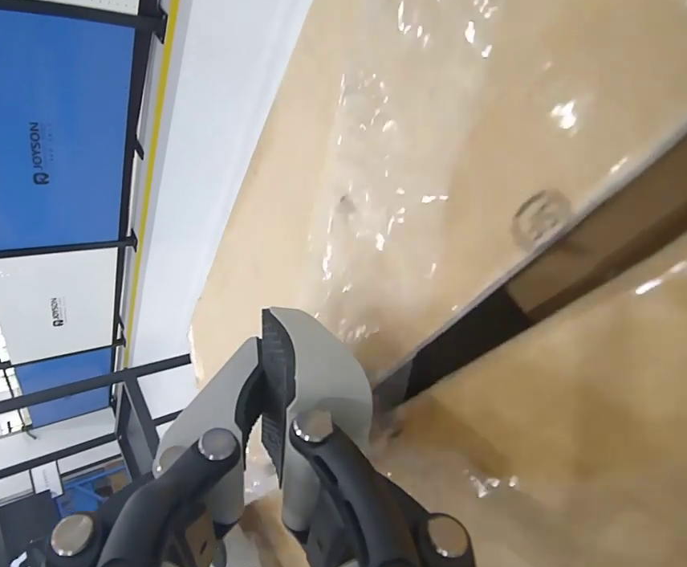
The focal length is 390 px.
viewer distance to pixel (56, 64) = 5.5 ft.
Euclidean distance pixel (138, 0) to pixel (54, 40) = 1.5 ft.
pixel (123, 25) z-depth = 5.8 ft.
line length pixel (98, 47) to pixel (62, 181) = 2.4 ft.
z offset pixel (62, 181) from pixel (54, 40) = 1.2 ft.
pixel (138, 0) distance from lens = 5.8 ft.
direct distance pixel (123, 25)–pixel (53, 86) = 1.5 ft.
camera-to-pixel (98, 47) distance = 5.7 ft.
